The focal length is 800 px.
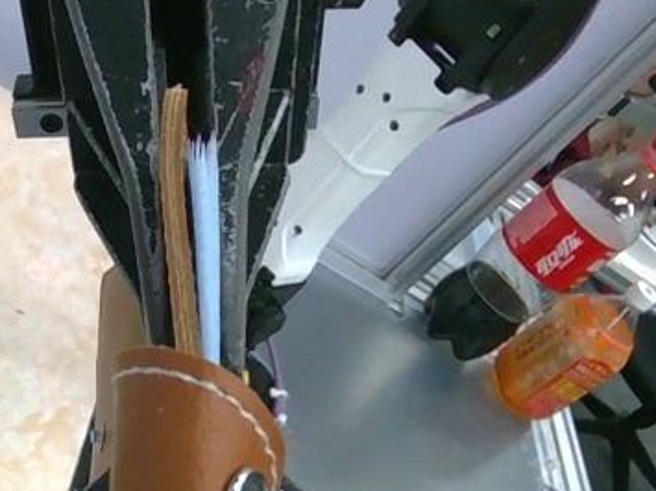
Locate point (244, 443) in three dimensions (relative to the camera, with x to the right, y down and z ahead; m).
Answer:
(-0.010, 0.024, 0.094)

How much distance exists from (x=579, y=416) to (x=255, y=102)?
9.341 ft

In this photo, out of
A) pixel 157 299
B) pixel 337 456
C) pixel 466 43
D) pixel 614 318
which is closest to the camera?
pixel 157 299

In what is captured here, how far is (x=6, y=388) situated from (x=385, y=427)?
40.7 centimetres

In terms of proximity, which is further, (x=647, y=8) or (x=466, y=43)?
(x=647, y=8)

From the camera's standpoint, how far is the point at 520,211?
953mm

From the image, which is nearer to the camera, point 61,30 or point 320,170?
point 61,30

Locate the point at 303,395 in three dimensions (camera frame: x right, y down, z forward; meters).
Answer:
(-0.025, 0.149, 0.784)

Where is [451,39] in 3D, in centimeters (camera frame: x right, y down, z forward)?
(7.3, -12.5, 51.9)

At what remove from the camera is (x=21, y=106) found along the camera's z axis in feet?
0.660

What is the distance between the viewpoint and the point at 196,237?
0.422 feet

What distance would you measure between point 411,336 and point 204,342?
888 mm

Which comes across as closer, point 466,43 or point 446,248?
point 466,43

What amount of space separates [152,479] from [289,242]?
0.507 meters

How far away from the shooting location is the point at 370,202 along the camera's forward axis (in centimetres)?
97.7

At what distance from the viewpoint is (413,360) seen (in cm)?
95.1

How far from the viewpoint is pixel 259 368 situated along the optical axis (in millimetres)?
747

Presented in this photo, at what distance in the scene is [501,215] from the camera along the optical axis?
100.4 centimetres

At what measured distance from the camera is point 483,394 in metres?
1.003

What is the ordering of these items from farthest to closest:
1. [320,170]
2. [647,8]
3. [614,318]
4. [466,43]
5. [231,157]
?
1. [614,318]
2. [647,8]
3. [320,170]
4. [466,43]
5. [231,157]

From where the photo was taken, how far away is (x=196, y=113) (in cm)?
15.6

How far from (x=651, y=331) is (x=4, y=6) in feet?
7.792

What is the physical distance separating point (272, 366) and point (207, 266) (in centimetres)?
66.4
